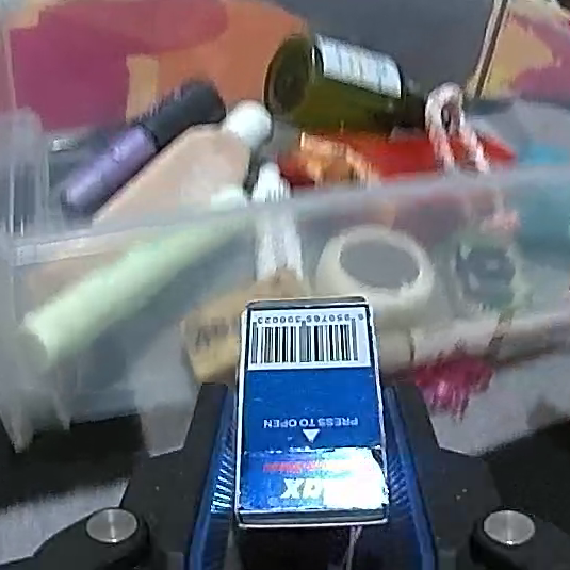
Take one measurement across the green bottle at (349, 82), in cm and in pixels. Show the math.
True span ≈ 6.5 cm
Endpoints: (265, 81), (410, 84)
Span in the image = √((410 − 265)² + (84 − 81)²) = 145 px
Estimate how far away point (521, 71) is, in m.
0.32
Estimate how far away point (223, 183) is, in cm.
24.9
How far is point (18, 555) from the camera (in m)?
0.14
